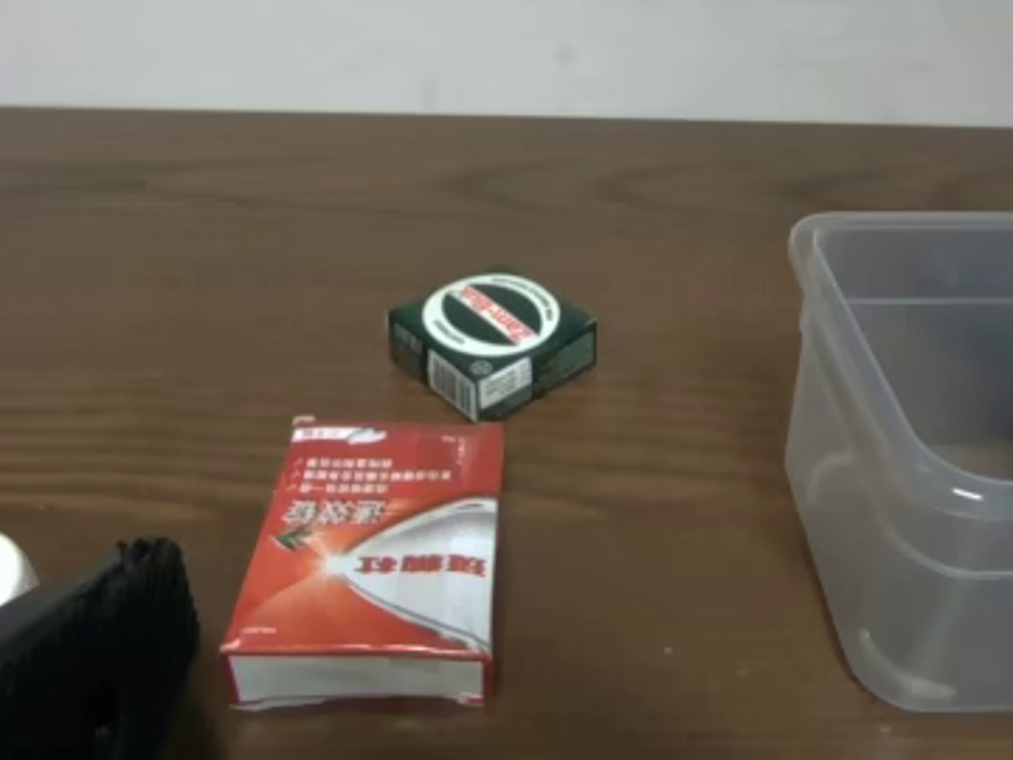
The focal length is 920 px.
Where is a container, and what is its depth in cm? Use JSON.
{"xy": [980, 313], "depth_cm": 33.1}
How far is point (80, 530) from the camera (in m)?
0.305
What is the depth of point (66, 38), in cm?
57.6
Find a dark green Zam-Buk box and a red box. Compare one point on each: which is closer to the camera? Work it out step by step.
Dark green Zam-Buk box: at (493, 339), depth ≈ 36.3 cm
Red box: at (361, 609), depth ≈ 25.0 cm
Depths: 25.0 < 36.3
Answer: red box
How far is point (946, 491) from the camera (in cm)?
21.6
